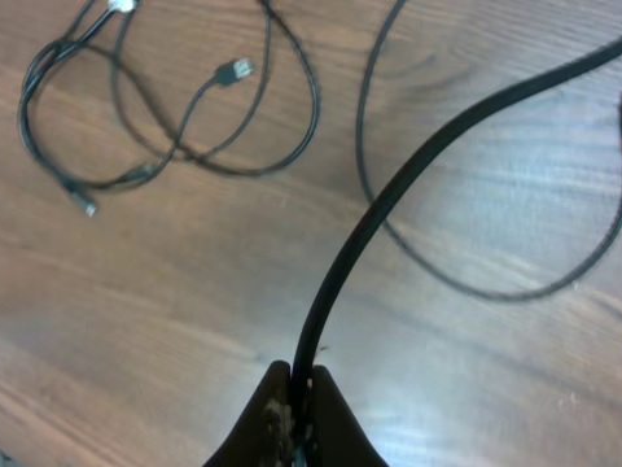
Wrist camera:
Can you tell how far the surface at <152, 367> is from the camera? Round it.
Roughly 0.42 metres.
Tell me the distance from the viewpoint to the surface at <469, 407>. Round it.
Roughly 0.35 metres.
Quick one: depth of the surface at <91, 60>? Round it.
Roughly 0.38 metres.
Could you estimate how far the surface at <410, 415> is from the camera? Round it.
Roughly 0.36 metres.
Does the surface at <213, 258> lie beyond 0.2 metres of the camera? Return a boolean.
True
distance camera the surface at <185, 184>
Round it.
Roughly 0.38 metres.
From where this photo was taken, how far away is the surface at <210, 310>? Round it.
Roughly 0.39 metres.
